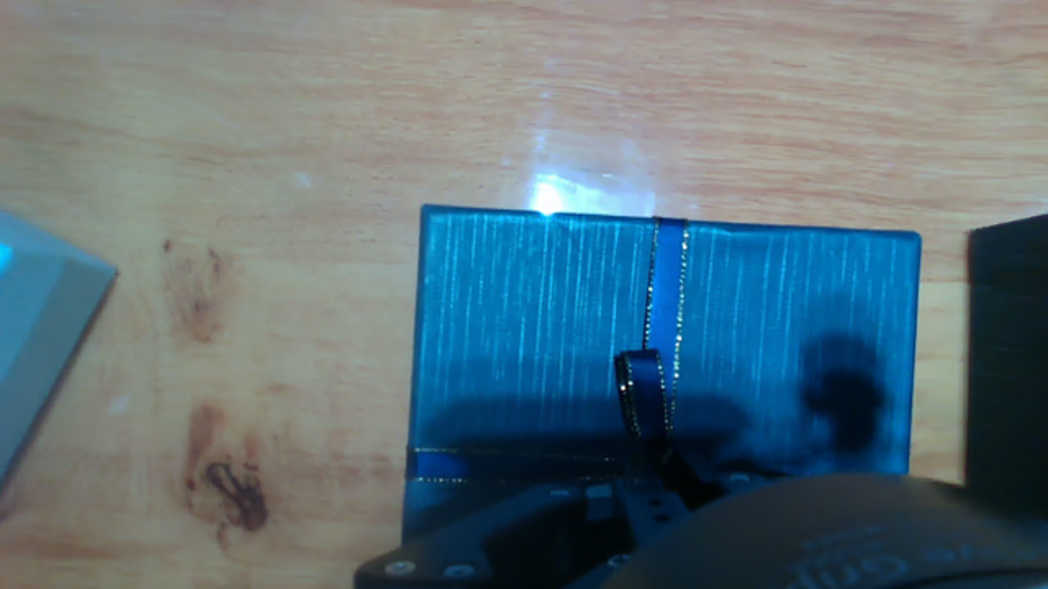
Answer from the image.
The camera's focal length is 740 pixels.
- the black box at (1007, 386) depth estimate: 30 cm.
